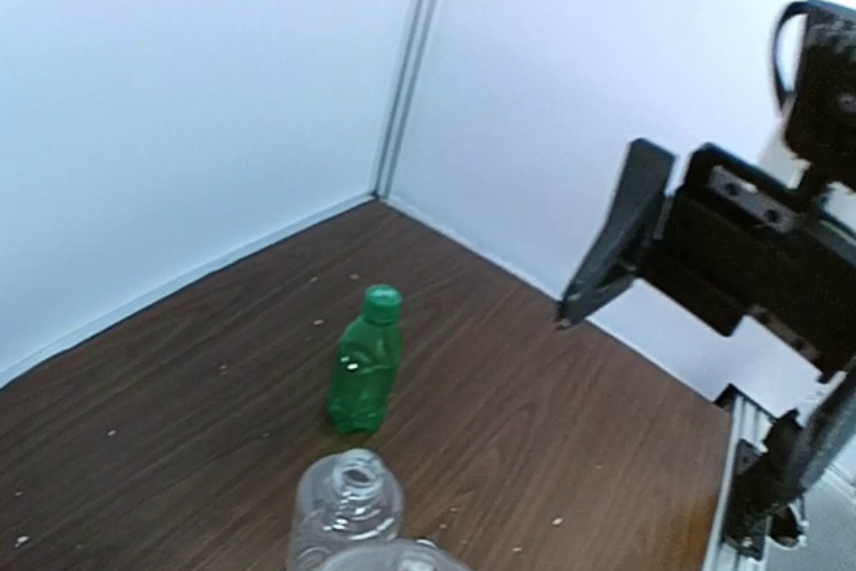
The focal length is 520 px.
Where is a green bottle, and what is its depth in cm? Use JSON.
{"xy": [364, 365], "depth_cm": 45.7}
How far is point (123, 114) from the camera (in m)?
0.460
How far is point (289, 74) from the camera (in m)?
0.613
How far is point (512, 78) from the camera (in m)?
0.706
